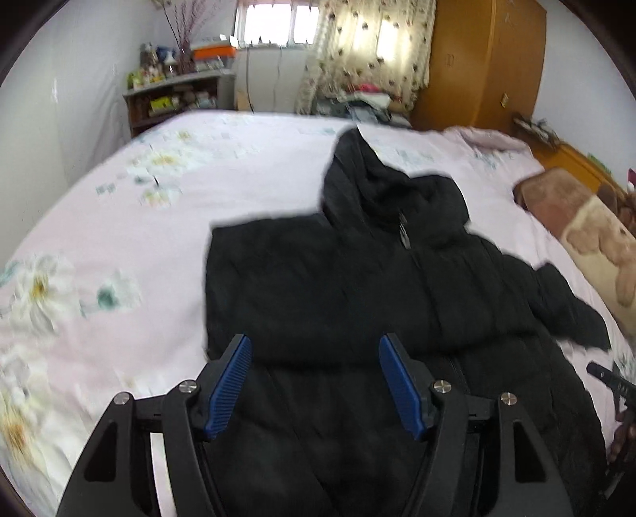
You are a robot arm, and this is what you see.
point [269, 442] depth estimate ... 13.3 centimeters
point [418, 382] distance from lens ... 7.6 centimeters
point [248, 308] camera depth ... 20.0 centimeters
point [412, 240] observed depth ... 32.8 centimeters
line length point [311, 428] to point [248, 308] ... 10.9 centimeters
